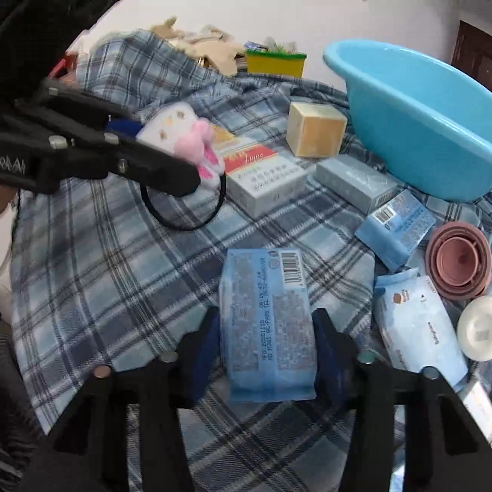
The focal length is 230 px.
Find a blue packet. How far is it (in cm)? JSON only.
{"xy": [394, 229], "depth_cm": 14.7}
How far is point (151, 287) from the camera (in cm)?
13.8
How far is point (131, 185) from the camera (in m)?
0.201
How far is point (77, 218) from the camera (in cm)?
17.2
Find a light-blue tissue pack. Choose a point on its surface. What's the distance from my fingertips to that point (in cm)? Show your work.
Where the fingertips would meet: pixel (266, 317), depth ≈ 12.9 cm
Light-blue tissue pack: pixel (266, 342), depth ≈ 10.2 cm
Ahead = object depth - fingertip depth = 10.2 - 12.9 = -2.7 cm
Right of the fingertips ≈ 0.0 cm
Down from the fingertips ≈ 0.5 cm
Straight-line distance = √(ahead² + right² + down²) = √((-2.7)² + 0.0² + 0.5²) = 2.7 cm
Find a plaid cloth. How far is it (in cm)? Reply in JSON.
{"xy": [109, 286], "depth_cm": 13.5}
